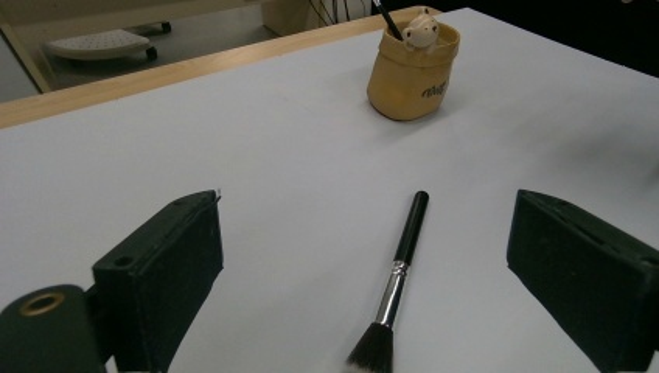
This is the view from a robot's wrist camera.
I wonder if the spot at pixel (38, 258) is further away from the camera than the spot at pixel (274, 64). Answer in JSON.
=> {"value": false}
Depth reading at the spot at pixel (252, 76)? [millimetres] Answer in JSON.
=> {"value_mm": 404}
What's farther from the viewpoint: the spot at pixel (114, 86) or the spot at pixel (591, 137)? Answer in JSON.
=> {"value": "spot at pixel (114, 86)"}
Is the spot at pixel (412, 280) or the spot at pixel (544, 70) the nearer one? Answer in JSON.
=> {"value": "spot at pixel (412, 280)"}
The spot at pixel (544, 70) from the spot at pixel (252, 76), distance? [millimetres] Answer in JSON.
=> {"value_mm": 389}
